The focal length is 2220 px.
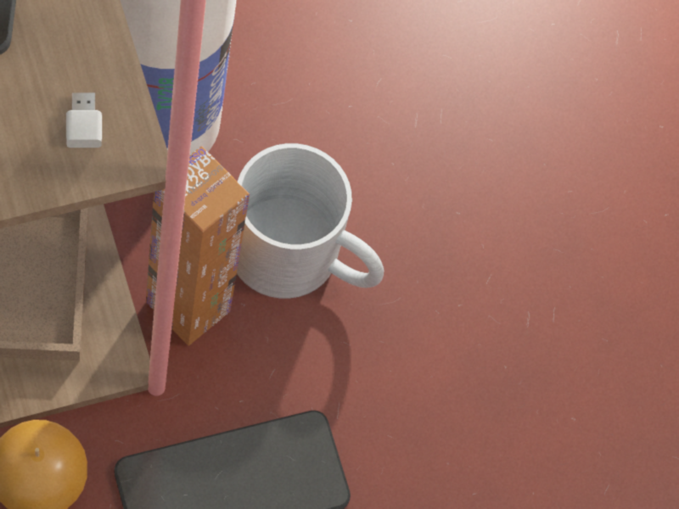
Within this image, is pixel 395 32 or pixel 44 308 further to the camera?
pixel 395 32

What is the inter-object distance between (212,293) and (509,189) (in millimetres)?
251

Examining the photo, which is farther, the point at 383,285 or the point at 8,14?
the point at 383,285

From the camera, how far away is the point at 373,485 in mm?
1480

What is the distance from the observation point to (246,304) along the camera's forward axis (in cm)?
152.2

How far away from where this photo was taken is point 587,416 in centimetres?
151.6

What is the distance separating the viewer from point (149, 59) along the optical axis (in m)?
1.403

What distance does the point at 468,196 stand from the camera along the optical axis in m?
1.573

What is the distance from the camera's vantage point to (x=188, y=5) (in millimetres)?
1011

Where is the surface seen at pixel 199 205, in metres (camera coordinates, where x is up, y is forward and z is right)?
(0.029, 1.337, -0.084)

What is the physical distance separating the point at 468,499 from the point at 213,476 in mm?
171

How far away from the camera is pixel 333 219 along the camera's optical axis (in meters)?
1.528

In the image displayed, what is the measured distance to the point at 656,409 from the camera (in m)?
1.524

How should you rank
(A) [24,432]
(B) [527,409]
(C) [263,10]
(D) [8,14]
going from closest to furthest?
(D) [8,14]
(A) [24,432]
(B) [527,409]
(C) [263,10]

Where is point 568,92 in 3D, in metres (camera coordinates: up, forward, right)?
(0.117, 1.615, 0.166)

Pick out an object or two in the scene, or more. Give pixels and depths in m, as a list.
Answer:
- mug (299, 214): 1.549 m
- phone (241, 469): 1.466 m

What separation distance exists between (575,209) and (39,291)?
15.04 inches

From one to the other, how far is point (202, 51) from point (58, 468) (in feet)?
0.915
